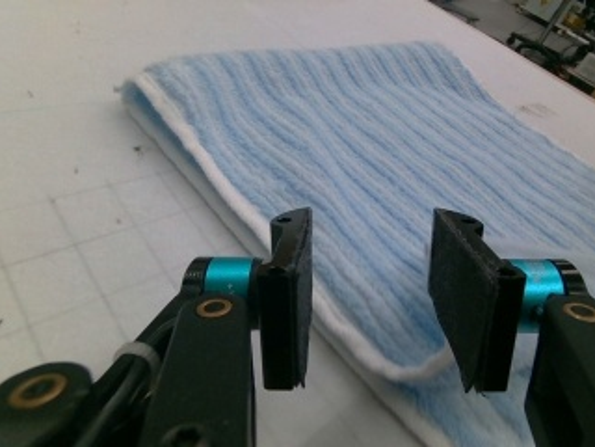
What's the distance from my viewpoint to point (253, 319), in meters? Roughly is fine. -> 0.08 m
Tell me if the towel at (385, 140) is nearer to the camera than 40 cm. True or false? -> true
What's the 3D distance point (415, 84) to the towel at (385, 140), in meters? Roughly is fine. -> 0.09 m
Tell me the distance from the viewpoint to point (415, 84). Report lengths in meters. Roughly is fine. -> 0.29 m
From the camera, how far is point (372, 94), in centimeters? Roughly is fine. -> 27 cm
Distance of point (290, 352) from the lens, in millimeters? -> 76 mm
